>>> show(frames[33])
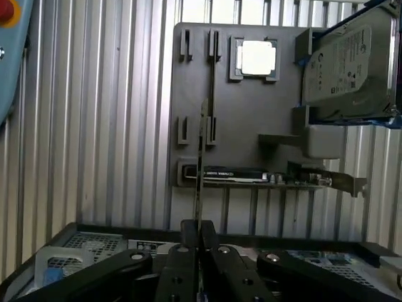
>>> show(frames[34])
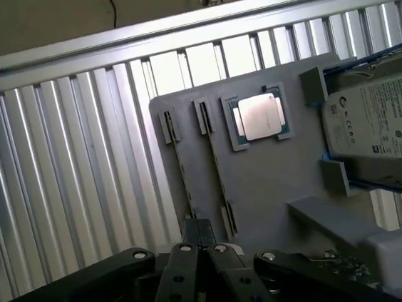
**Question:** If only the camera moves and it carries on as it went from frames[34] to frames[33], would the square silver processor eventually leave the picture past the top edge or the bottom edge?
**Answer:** The top edge.

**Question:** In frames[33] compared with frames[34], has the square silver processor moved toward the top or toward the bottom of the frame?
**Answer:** Toward the top.

